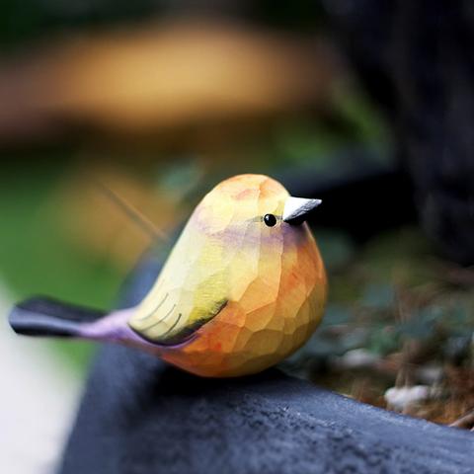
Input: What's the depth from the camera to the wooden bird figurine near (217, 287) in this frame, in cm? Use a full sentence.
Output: Looking through the camera, the wooden bird figurine near (217, 287) is about 48 centimeters away.
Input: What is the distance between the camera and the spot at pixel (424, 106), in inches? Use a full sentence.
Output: From the viewpoint of this photo, the spot at pixel (424, 106) is 27 inches away.
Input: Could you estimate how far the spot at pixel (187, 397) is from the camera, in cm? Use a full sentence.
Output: The z-distance from the camera to the spot at pixel (187, 397) is 51 centimeters.
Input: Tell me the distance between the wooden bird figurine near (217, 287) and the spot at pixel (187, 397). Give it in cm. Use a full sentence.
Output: As the crow flies, the wooden bird figurine near (217, 287) to the spot at pixel (187, 397) is 4 centimeters.
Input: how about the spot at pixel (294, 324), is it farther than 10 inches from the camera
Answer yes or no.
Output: yes
